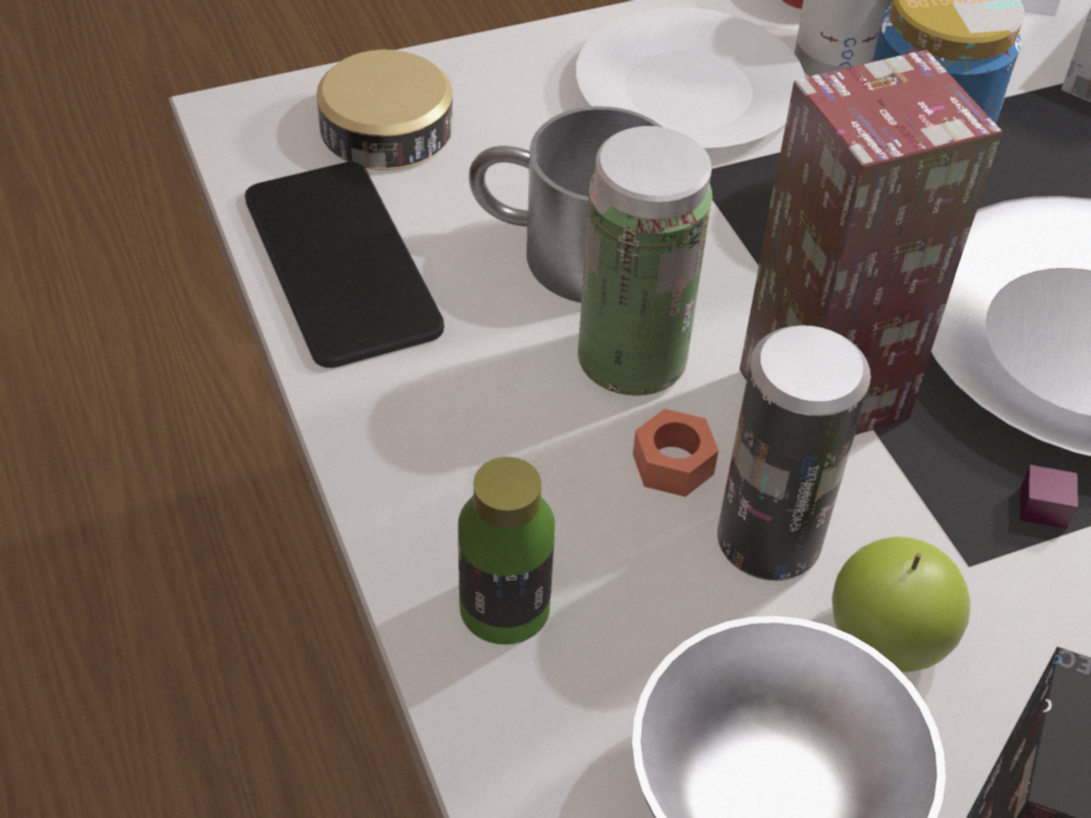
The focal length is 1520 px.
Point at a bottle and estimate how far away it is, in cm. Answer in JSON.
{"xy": [505, 553], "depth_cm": 67.2}
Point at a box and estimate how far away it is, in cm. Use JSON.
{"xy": [873, 217], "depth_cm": 68.6}
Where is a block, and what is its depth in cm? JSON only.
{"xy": [1048, 496], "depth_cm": 76.9}
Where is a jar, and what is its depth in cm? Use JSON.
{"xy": [643, 259], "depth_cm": 74.8}
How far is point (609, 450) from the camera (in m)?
0.81
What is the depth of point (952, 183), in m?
0.69
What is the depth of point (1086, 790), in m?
0.46
